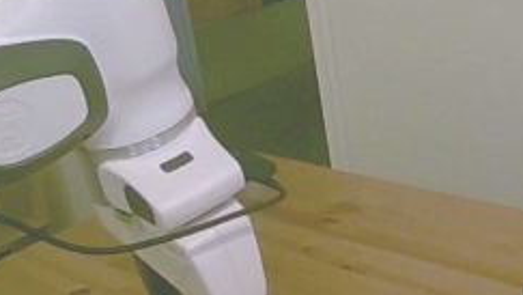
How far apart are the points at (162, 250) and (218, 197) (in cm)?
8.8
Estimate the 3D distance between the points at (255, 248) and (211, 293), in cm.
3.9
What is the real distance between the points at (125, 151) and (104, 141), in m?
0.01
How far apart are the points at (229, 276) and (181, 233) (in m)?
0.04
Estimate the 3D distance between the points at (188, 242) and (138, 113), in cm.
9.0
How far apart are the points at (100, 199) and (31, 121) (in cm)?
11.1
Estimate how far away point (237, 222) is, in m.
0.56
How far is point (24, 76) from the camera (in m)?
0.48
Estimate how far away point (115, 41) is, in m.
0.53
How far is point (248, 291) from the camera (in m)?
0.57
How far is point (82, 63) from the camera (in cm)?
50.7
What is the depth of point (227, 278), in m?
0.55
